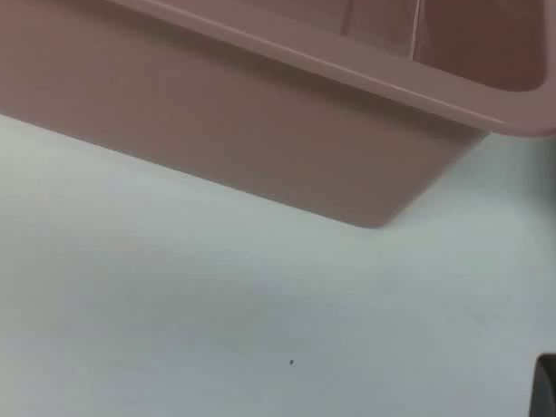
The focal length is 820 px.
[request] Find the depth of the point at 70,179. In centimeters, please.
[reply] 27.7 centimeters
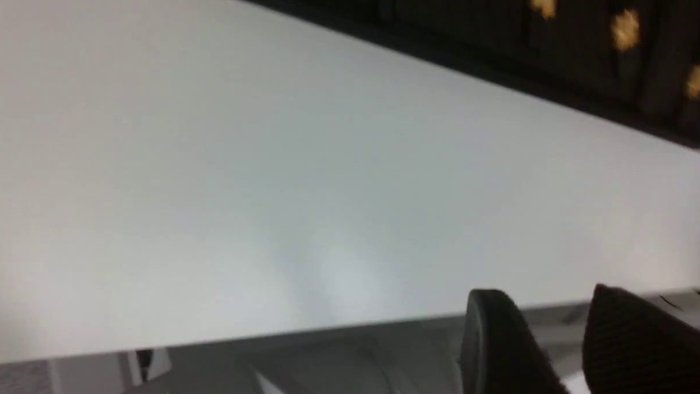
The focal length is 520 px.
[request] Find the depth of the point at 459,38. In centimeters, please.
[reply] 25.5 centimeters
